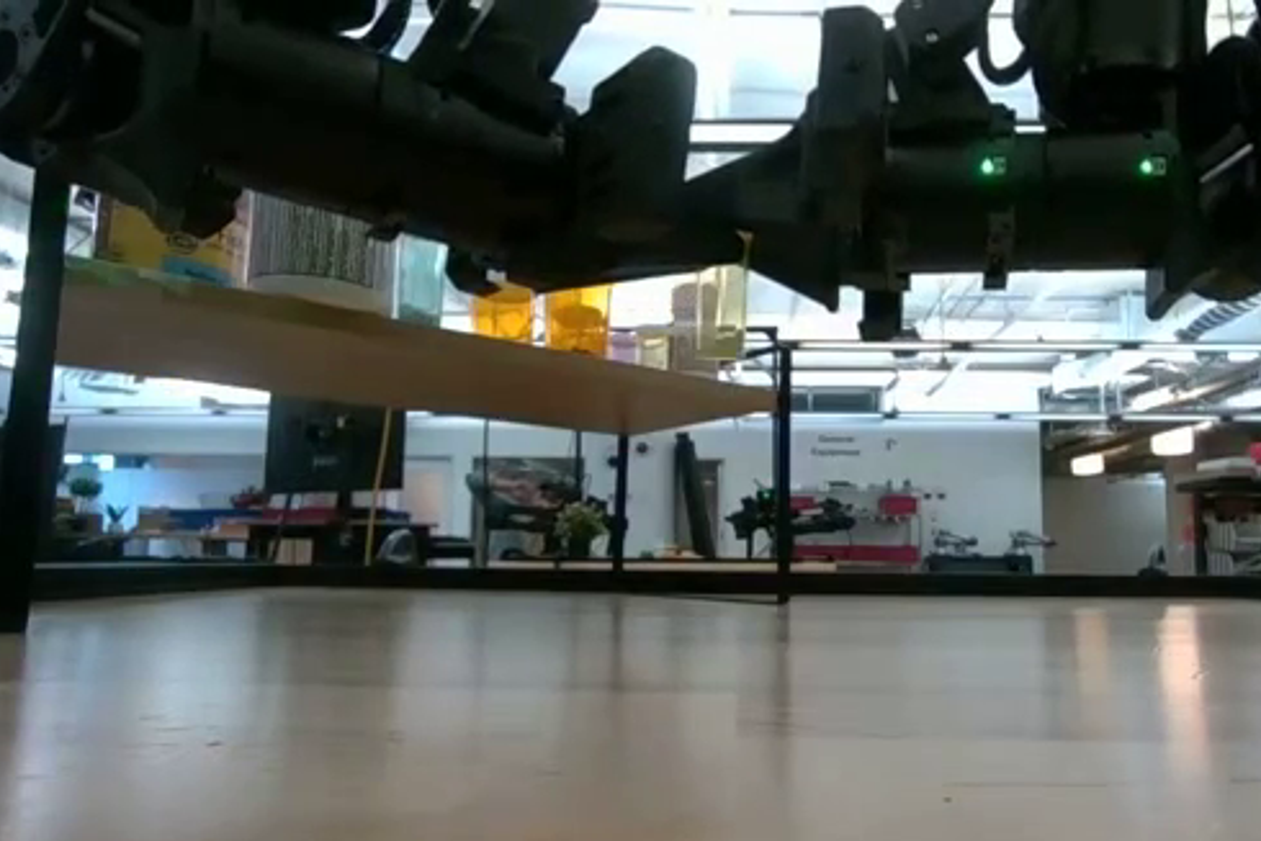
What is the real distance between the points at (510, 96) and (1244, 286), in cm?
30.6
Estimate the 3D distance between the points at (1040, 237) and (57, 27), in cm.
33.9
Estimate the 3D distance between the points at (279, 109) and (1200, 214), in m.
0.324
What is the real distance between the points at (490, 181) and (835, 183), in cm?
12.1
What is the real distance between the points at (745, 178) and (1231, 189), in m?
0.193
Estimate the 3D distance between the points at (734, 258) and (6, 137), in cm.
25.6
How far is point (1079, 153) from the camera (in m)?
0.325
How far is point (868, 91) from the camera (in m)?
0.277
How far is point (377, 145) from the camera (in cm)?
27.0
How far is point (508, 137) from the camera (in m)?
0.295
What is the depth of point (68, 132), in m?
0.267
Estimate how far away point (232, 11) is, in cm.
24.8
